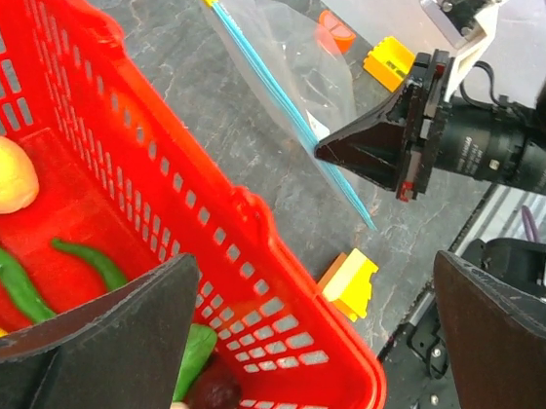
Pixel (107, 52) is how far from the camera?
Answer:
29.6 cm
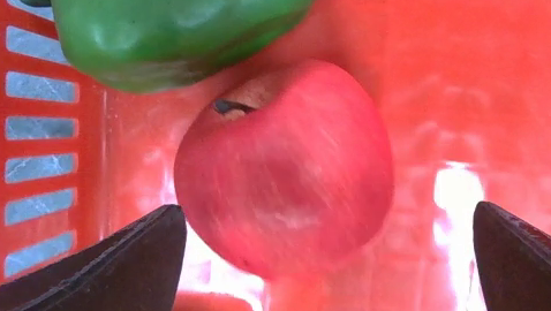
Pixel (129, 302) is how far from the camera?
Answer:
11.2 cm
